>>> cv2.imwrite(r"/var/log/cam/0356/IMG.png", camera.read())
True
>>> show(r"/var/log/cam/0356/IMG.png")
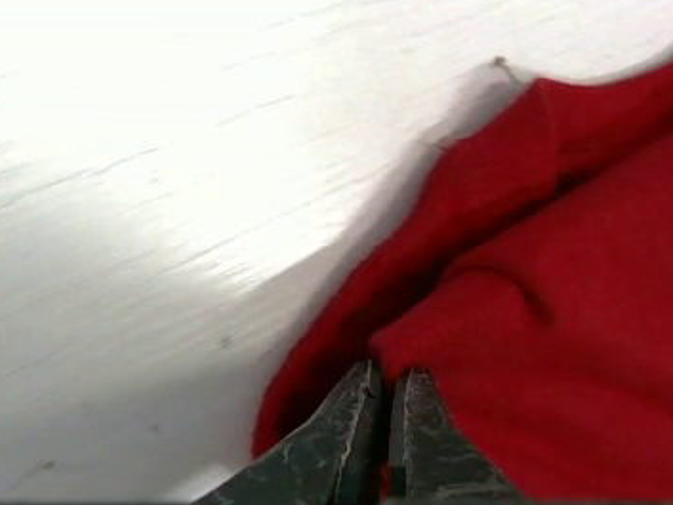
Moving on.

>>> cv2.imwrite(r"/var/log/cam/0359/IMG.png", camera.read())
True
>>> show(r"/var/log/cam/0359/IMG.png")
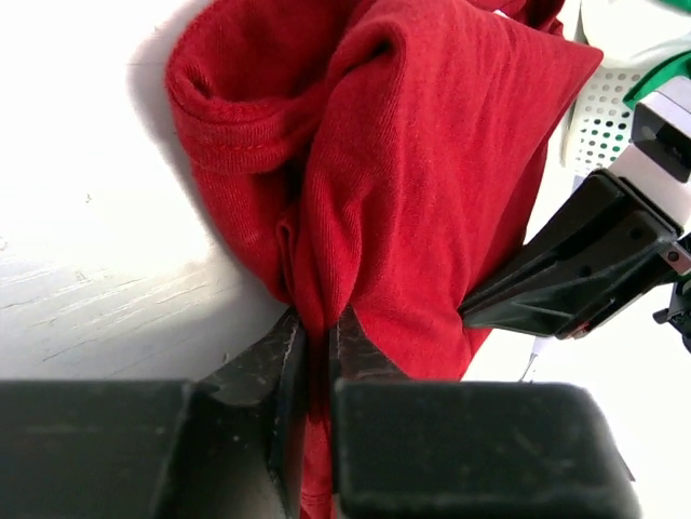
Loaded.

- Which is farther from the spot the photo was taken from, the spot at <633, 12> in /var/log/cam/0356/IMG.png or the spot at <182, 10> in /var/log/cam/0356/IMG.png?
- the spot at <633, 12> in /var/log/cam/0356/IMG.png
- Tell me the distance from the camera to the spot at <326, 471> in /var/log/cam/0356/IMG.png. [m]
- ~0.090 meters
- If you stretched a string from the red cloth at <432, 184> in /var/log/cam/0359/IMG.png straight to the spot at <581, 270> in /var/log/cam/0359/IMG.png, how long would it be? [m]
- ~0.146 meters
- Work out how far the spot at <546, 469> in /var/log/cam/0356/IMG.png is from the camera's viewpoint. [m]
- ~0.193 meters
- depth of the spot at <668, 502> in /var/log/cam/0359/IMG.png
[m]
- ~0.778 meters
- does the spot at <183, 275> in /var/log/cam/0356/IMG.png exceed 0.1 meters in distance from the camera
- yes
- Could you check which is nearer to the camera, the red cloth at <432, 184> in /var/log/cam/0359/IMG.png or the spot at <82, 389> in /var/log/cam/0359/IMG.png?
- the spot at <82, 389> in /var/log/cam/0359/IMG.png
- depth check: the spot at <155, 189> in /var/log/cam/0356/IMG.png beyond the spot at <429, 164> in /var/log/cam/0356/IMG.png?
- no
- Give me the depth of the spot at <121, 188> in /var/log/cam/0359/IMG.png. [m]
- ~0.090 meters
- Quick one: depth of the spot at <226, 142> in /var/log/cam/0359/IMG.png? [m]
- ~0.097 meters
